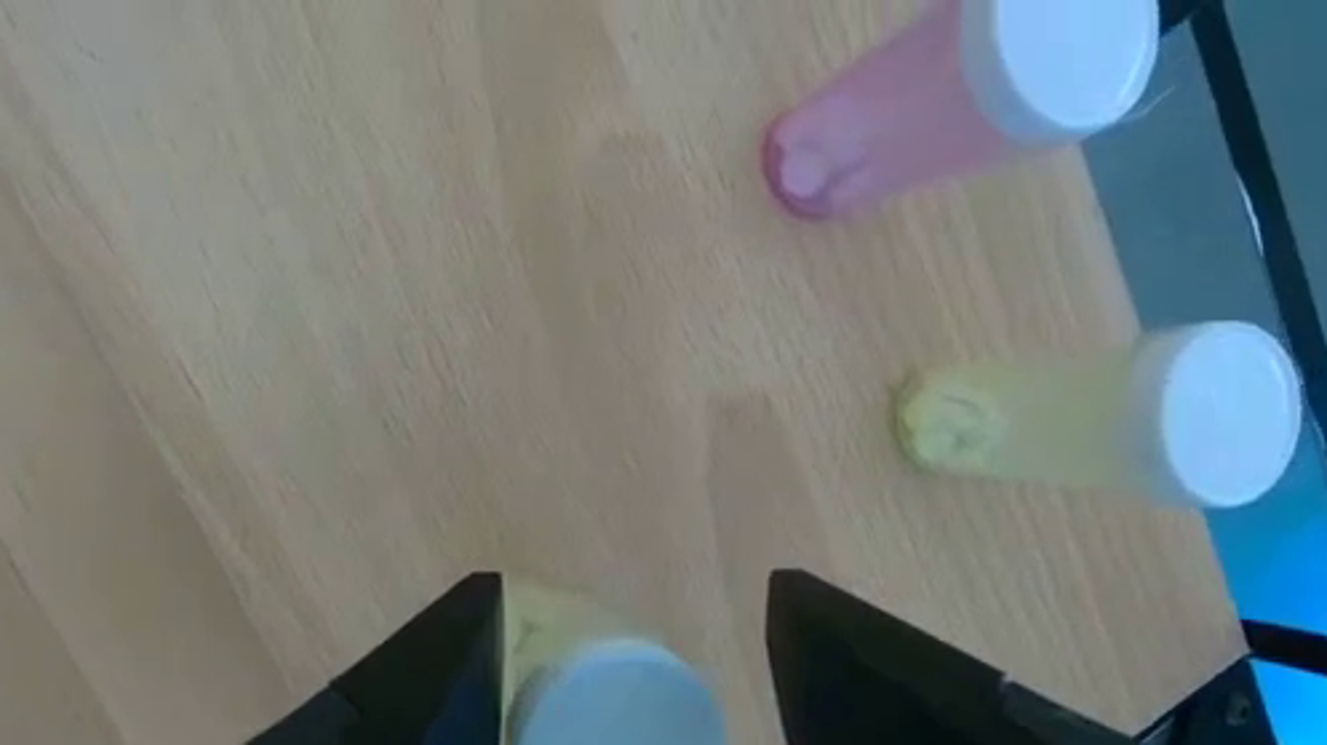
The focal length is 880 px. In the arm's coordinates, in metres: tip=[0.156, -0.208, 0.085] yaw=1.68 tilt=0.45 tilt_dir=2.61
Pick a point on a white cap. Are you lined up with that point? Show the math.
White cap: at (1055, 54)
Spot straight below the gripper: (635, 628)
Offset right in the picture: about 0.050 m
Offset up in the picture: about 0.072 m
Picture right, in the arm's axes = (cos(yaw), sin(yaw)) = (cos(1.68), sin(1.68)) = (-0.109, 0.994)
Picture up, in the arm's axes = (-sin(yaw), cos(yaw)) = (-0.994, -0.109)
Move = offset right * picture right + offset up * picture up = 0.050 * (-0.109, 0.994) + 0.072 * (-0.994, -0.109) = (-0.077, 0.042) m
Target = tip + move = (0.156, -0.208) + (-0.077, 0.042) = (0.079, -0.166) m
Distance to move = sqrt((-0.077)^2 + 0.042^2) = 0.088 m
Lined up (within 0.02 m)? 0.088 >= 0.02, so no
